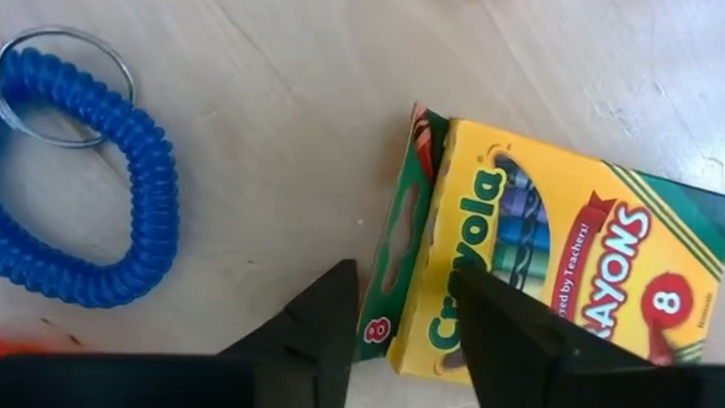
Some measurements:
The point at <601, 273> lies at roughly 106 mm from the camera.
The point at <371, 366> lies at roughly 101 mm from the camera.
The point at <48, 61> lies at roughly 74 mm from the camera.
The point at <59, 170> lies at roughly 78 mm from the camera.
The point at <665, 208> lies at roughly 109 mm from the camera.
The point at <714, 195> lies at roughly 113 mm from the camera.
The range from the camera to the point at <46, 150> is 77 mm.
